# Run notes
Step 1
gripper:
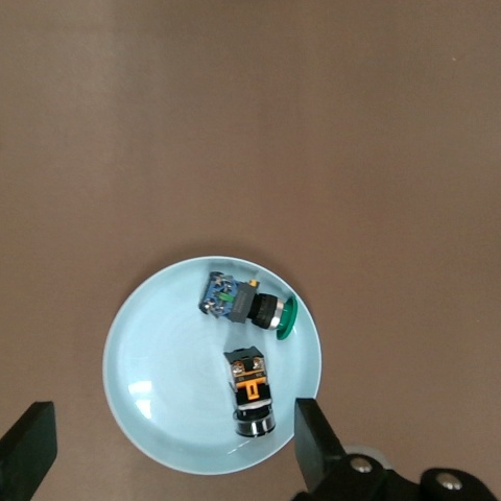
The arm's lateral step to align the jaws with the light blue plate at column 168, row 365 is 0.8 in left.
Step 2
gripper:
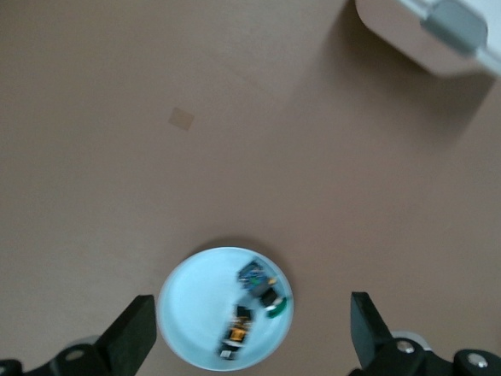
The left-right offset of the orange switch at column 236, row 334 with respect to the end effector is 1.7 in left.
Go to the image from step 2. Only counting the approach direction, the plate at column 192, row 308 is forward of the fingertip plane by 11.7 in.
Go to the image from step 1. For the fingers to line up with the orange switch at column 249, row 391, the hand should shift 1.9 in right.
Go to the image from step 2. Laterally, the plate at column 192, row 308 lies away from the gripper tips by 4.4 in left.
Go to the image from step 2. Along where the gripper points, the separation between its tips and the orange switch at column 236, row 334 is 10.8 in.
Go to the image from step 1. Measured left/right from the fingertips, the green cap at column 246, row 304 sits 1.8 in right.
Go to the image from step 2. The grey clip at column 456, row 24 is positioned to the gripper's right.
